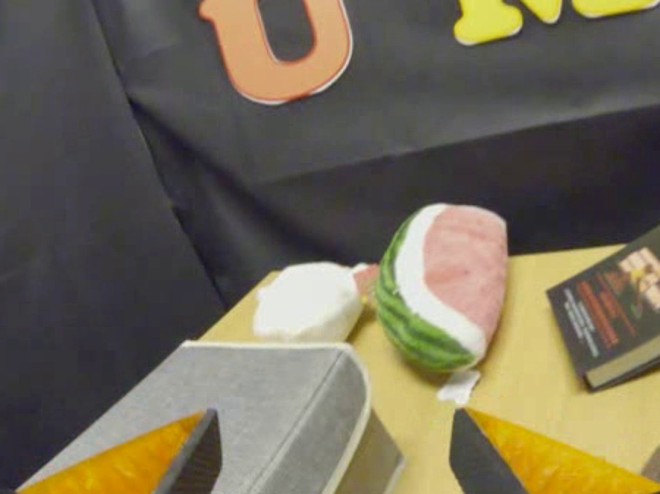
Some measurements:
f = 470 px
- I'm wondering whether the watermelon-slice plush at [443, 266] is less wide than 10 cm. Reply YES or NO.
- NO.
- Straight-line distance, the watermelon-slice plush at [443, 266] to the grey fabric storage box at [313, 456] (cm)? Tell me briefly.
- 29.7 cm
